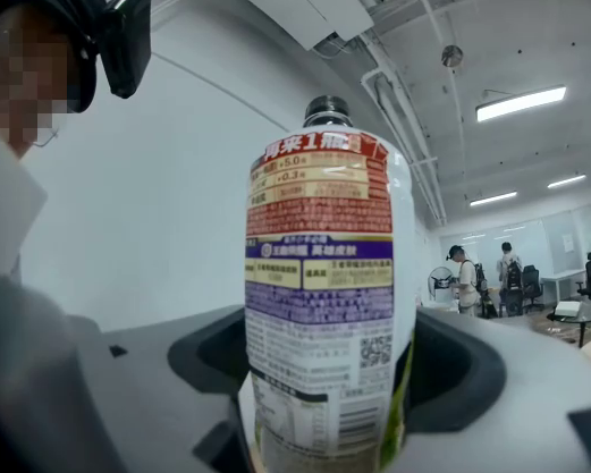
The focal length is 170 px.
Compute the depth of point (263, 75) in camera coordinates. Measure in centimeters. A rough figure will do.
84 centimeters
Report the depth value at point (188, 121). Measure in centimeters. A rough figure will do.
54 centimeters
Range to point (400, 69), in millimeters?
1293 millimeters
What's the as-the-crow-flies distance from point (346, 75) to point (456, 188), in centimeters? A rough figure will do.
416 centimeters
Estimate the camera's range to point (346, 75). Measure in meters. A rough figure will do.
1.45 meters
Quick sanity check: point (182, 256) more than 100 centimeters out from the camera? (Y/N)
N
